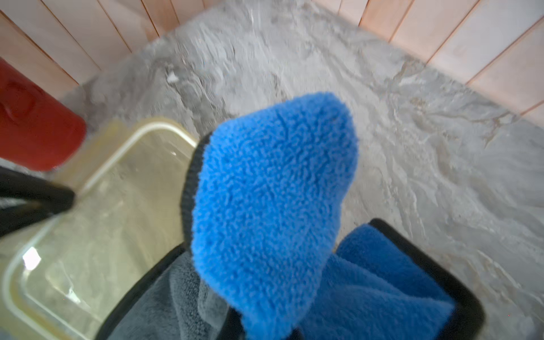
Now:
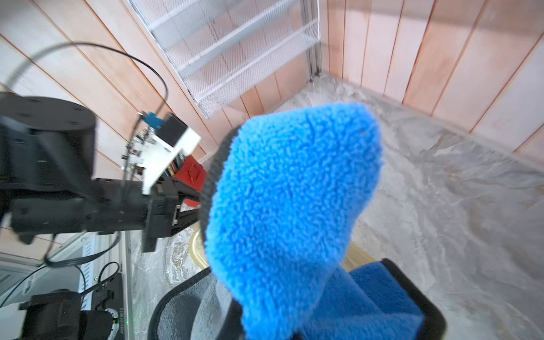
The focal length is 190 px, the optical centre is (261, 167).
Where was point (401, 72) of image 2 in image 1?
out of view
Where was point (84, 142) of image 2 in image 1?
moved
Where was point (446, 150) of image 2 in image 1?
[410, 79]
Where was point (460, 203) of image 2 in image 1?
[428, 140]
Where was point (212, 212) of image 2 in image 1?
moved
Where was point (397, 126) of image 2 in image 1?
[357, 49]
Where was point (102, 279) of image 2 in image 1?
out of view
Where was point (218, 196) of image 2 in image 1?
moved
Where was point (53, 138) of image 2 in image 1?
moved
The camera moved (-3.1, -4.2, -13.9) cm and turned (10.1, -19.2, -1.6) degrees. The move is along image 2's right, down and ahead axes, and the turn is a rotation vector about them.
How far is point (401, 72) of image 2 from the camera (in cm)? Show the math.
In image 1: out of view, so can't triangulate
Estimated depth ≈ 44.9 cm
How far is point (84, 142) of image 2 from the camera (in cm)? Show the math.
In image 1: it moved, so can't triangulate
Estimated depth ≈ 15.8 cm
